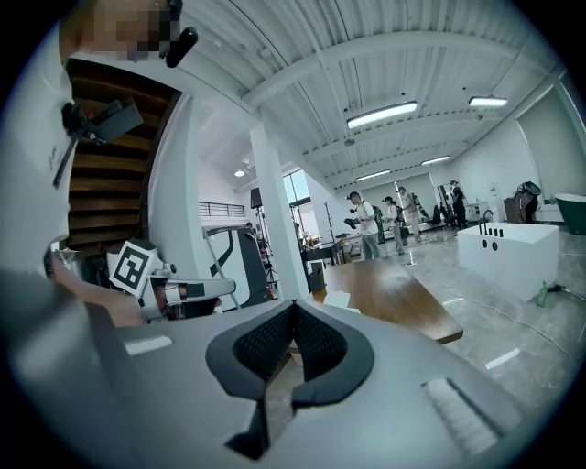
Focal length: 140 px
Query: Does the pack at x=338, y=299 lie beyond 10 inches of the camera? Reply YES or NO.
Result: YES
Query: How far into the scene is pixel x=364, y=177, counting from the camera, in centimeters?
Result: The estimated depth of pixel x=364, y=177 from the camera is 403.6 centimeters.
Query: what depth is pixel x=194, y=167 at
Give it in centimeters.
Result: The depth of pixel x=194, y=167 is 85.7 centimeters.
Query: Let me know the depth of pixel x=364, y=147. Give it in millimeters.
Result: In this image, the depth of pixel x=364, y=147 is roughly 2886 millimeters.
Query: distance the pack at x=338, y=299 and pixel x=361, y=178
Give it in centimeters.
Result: As the crow flies, the pack at x=338, y=299 to pixel x=361, y=178 is 459.1 centimeters.
